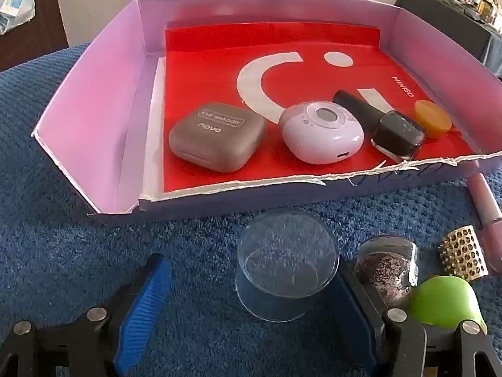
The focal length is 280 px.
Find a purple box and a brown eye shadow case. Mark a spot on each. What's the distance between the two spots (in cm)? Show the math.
Purple box: at (91, 117), depth ≈ 13.0 cm
Brown eye shadow case: at (216, 135), depth ≈ 14.8 cm
Gap across the image ≈ 6.9 cm
Depth gap = 14.8 − 13.0 = 1.8 cm
Distance = √(gap across the image² + depth gap²) = √(6.9² + 1.8²) = 7.1 cm
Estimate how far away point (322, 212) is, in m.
0.145
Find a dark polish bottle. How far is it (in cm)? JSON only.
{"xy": [395, 131], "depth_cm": 16.2}
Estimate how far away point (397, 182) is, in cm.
13.7
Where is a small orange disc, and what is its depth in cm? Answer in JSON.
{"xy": [433, 117], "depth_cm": 18.1}
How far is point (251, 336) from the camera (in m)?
0.105
